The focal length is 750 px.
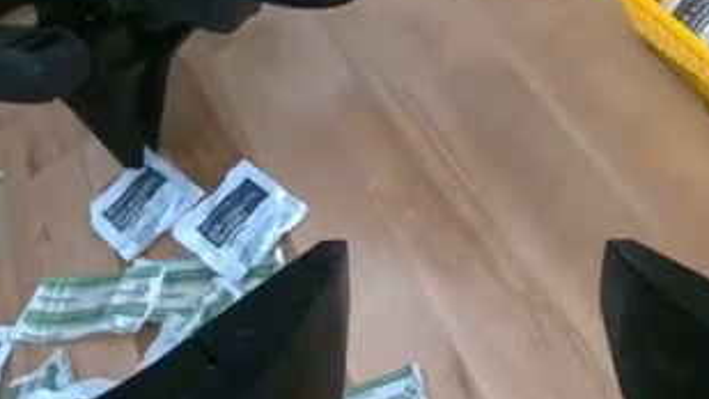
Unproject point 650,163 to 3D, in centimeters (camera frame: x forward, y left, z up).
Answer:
(30.5, -12.6, 1.5)

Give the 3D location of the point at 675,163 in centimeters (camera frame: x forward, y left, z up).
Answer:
(30.0, -13.5, 1.5)

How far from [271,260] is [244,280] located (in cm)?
1.6

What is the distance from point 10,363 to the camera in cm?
39.1

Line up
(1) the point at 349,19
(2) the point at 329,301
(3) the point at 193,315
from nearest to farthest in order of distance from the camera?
(2) the point at 329,301
(3) the point at 193,315
(1) the point at 349,19

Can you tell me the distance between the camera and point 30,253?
1.402 ft

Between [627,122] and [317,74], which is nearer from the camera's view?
[627,122]

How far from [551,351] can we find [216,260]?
168mm

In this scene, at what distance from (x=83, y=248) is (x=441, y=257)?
203mm

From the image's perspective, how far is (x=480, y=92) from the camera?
14.15 inches

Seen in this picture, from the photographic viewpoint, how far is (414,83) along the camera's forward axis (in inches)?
14.91

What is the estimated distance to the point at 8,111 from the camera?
0.505 metres

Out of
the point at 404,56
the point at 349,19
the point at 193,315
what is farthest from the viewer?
the point at 349,19

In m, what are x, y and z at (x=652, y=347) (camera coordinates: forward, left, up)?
(0.086, -0.035, -0.017)

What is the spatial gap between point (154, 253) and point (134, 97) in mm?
80

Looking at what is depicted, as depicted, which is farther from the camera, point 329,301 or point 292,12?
point 292,12

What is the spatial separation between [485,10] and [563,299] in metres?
0.168

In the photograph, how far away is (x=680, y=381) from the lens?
0.261ft

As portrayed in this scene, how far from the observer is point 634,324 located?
91 mm

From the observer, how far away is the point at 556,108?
33.8 cm

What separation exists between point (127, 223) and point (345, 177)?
126 millimetres

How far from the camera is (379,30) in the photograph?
40.8 cm

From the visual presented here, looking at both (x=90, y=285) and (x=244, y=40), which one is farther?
(x=244, y=40)
